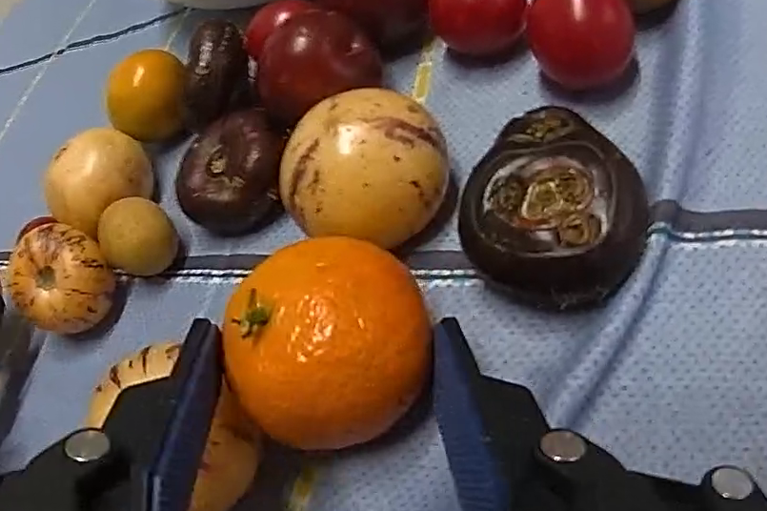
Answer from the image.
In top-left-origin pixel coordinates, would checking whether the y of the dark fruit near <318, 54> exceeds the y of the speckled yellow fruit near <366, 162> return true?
no
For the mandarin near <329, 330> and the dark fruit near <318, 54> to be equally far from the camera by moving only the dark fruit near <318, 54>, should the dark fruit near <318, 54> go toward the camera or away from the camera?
toward the camera
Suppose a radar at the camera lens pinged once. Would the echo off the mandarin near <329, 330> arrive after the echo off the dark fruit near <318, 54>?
no
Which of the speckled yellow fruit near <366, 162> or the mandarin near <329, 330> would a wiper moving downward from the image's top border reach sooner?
the speckled yellow fruit
